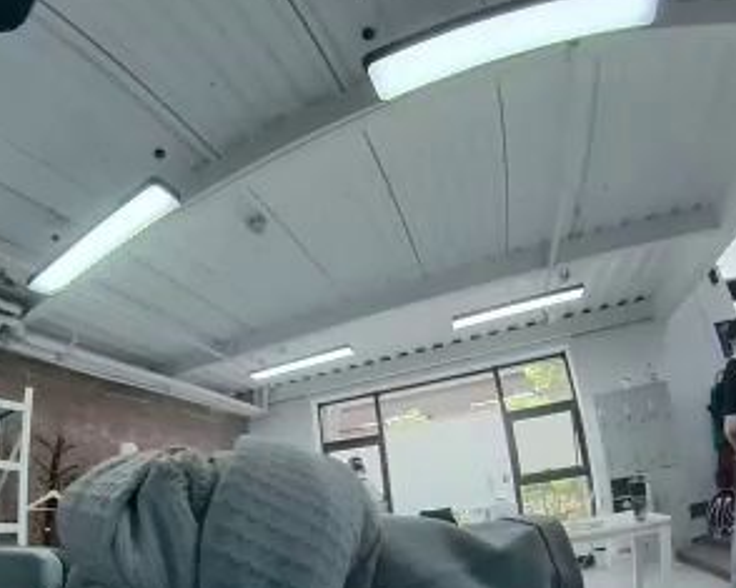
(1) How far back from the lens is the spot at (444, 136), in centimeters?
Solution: 222.7 cm
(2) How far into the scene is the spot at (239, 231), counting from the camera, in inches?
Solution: 99.9 in
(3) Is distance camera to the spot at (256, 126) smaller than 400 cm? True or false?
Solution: true
